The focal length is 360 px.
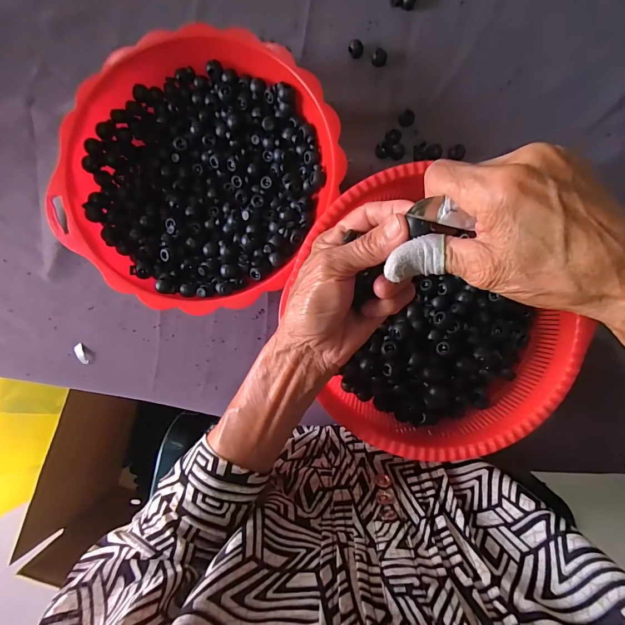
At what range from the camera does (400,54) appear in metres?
0.385

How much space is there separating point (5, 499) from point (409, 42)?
3.056 ft

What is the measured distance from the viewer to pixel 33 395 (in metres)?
0.671

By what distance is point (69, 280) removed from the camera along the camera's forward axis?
0.389m

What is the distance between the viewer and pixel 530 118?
0.382 meters

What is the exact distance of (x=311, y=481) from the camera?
32.9 cm

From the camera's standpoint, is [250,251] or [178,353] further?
[178,353]

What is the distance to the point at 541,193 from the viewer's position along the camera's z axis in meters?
0.159

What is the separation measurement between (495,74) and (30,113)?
49.8 cm

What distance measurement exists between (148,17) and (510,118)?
0.406 metres

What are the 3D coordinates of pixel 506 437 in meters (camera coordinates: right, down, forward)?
(0.153, 0.099, 0.288)

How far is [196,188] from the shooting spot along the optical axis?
0.366 meters

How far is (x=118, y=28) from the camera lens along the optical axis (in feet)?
1.332

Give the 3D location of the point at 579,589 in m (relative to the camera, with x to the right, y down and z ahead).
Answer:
(0.158, 0.165, 0.216)

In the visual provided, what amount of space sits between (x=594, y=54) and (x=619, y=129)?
8.2cm

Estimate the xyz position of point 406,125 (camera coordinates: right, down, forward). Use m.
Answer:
(0.098, -0.196, 0.381)

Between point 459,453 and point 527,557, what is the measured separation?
0.246ft

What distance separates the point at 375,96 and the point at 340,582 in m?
0.424

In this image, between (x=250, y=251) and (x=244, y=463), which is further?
(x=250, y=251)

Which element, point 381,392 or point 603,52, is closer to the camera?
point 381,392

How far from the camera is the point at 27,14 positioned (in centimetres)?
39.2

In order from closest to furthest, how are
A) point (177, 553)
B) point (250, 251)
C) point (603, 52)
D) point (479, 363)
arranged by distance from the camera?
point (177, 553), point (479, 363), point (250, 251), point (603, 52)

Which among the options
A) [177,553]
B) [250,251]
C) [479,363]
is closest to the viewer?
[177,553]
